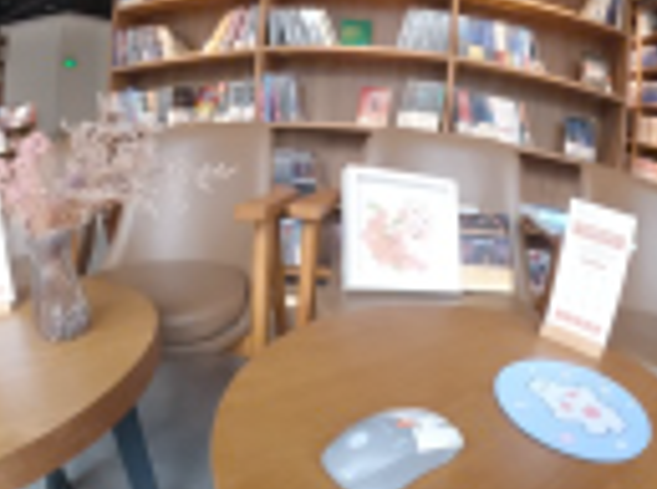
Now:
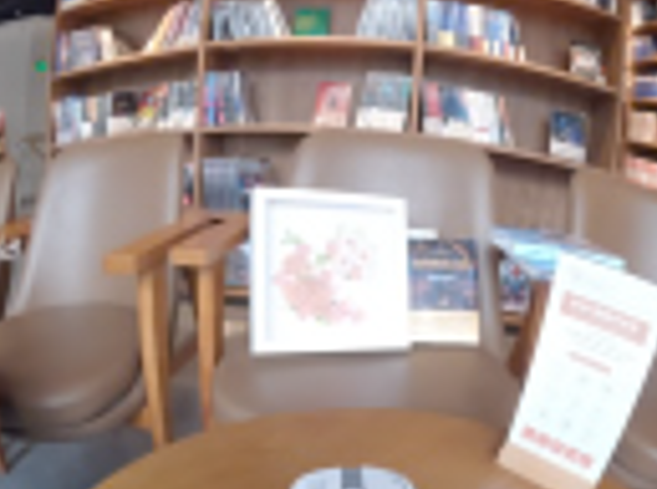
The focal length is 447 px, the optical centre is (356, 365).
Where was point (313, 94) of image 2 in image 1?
[356, 97]
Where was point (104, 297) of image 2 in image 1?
[196, 256]
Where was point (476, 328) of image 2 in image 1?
[510, 280]
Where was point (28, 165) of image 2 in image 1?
hidden
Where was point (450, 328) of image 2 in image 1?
[491, 280]
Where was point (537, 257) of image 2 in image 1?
[555, 220]
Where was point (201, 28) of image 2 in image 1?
[257, 33]
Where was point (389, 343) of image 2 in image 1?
[446, 288]
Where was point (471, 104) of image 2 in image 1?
[496, 109]
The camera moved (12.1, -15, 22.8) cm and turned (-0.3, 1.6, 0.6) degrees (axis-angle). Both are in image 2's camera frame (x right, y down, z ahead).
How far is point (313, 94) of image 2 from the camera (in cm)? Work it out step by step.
In image 1: (356, 97)
Lens distortion: too large to triangulate
Estimated depth ≈ 171.8 cm
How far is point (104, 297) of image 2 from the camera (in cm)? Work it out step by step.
In image 1: (196, 256)
Lens distortion: too large to triangulate
Estimated depth ≈ 92.8 cm
